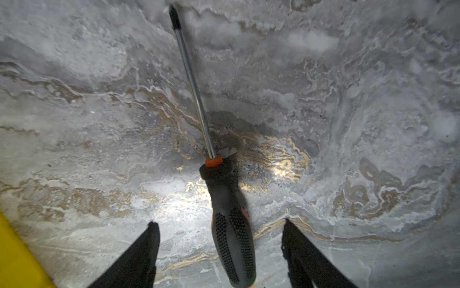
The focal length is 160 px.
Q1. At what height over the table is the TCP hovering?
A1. around 1.7 inches

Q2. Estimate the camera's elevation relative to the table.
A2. around 4.9 inches

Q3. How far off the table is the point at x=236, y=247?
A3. around 1.1 inches

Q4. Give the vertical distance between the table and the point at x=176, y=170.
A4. around 0.0 inches

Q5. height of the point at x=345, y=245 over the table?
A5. around 0.0 inches

